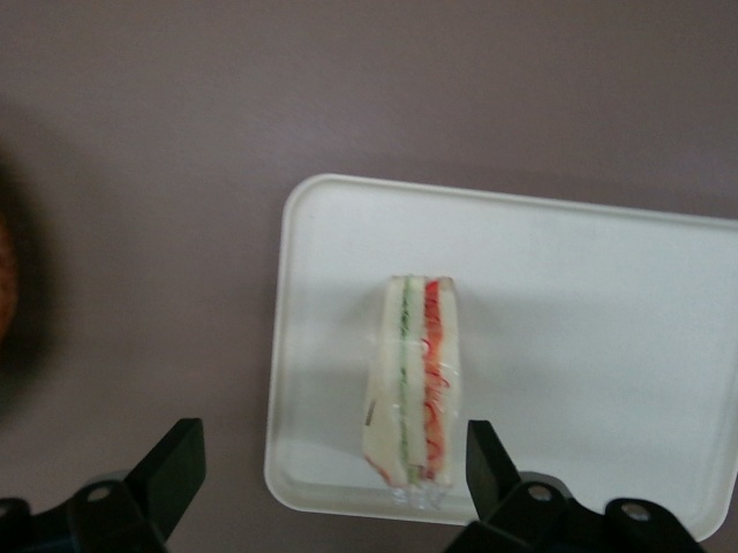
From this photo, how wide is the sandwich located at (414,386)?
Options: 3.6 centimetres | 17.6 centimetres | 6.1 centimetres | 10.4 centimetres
6.1 centimetres
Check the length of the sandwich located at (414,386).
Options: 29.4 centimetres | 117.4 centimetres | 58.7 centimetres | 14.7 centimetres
14.7 centimetres
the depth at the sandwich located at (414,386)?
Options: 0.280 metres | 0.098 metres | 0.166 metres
0.280 metres
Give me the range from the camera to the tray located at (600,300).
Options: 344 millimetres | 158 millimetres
344 millimetres
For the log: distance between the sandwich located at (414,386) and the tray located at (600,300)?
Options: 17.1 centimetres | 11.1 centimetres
17.1 centimetres
